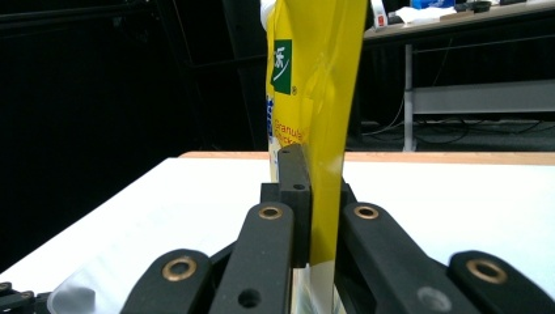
Q: Note to self: check how much farther point (454,49) is from the camera than point (75,250). I need it in meters.
A: My estimate is 1.02 m.
Q: Looking at this photo, what's the depth of point (507,81) in meters?
A: The depth is 1.38 m.
Q: How far away does point (118,118) sit from the point where this was shot in meters?
A: Looks like 1.20 m.
Q: Hey, which is nearer the camera, point (237,55) or point (469,127)?
A: Point (237,55) is closer to the camera.
Q: Using depth, how far is point (75,250) from point (118,118) in meters?
A: Somewhere around 0.92 m.
Q: Please report the distance between the lens and point (172,87). I need it in meters.
A: I'd estimate 1.41 m.
